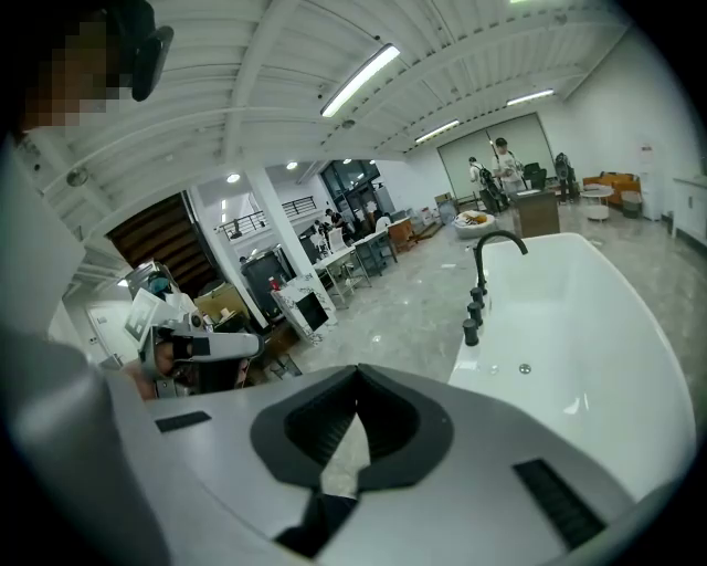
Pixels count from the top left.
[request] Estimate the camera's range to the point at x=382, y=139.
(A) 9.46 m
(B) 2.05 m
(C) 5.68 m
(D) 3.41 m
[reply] D
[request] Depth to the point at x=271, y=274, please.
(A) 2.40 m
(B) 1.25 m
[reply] A
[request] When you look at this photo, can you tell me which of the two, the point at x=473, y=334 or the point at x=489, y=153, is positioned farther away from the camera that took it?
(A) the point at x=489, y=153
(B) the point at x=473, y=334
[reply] A
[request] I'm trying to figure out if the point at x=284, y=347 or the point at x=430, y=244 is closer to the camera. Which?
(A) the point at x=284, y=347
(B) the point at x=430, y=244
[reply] A
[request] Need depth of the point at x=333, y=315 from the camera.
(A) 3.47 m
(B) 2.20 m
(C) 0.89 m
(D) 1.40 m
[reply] B
